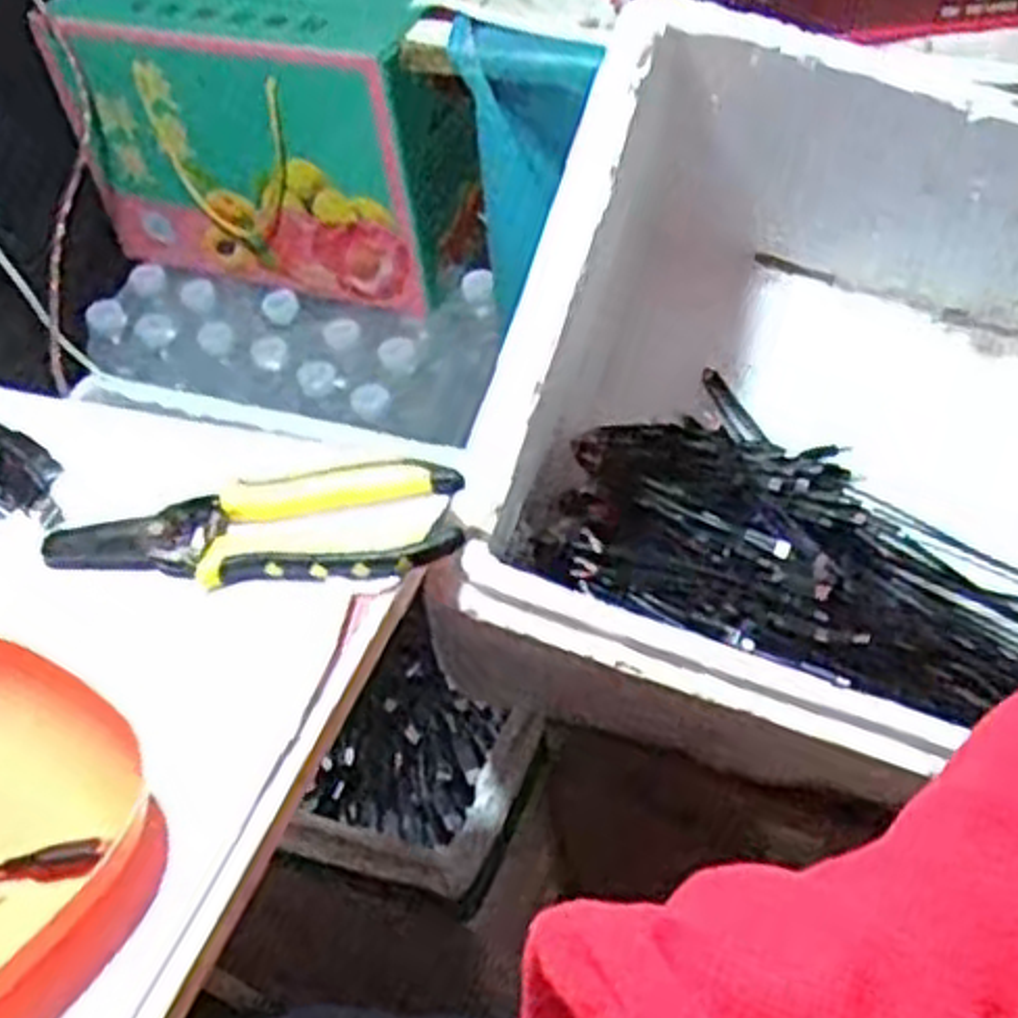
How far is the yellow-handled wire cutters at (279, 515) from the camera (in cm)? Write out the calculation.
Edge pixels: (41, 545), (460, 518)
True size ≈ 17.2 cm
Size in pixels = √((460 - 41)² + (545 - 518)²) = 420 px
Focal length ≈ 1270 px
Distance = focal length · true size / size in pixels = 1270 · 17.2 / 420 = 52.0 cm
